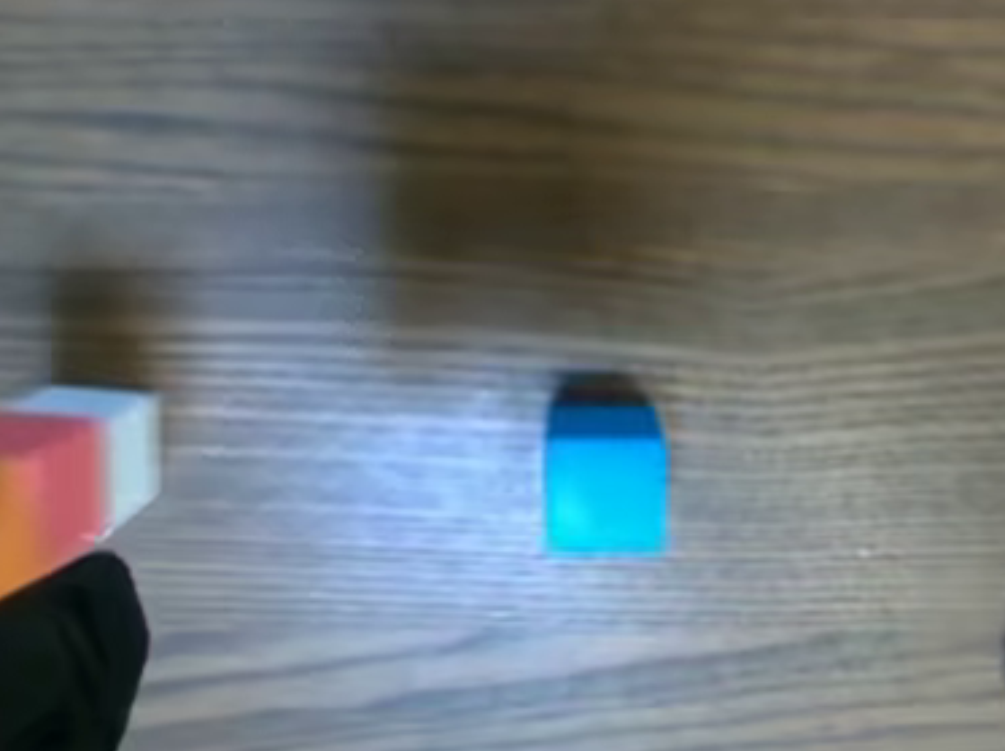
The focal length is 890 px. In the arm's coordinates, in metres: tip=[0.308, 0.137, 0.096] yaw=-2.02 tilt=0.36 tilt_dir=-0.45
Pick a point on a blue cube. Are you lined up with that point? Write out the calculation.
Blue cube: at (604, 485)
Where the gripper would land: (570, 425)
Error right in the picture ≈ 0.008 m
Error up in the picture ≈ -0.012 m
Picture right, in the arm's axes = (cos(yaw), sin(yaw)) = (cos(-2.02), sin(-2.02)) = (-0.434, -0.901)
Picture up, in the arm's axes = (-sin(yaw), cos(yaw)) = (0.901, -0.434)
Move = error right × picture right + error up × picture up = 0.008 × (-0.434, -0.901) + (-0.012) × (0.901, -0.434) = (-0.014, -0.002) m
Goal = tip + move = (0.308, 0.137) + (-0.014, -0.002) = (0.294, 0.135) m
Distance to move = √((-0.014)² + (-0.002)²) = 0.014 m
Lined up (within 0.02 m)? 0.014 < 0.02, so yes
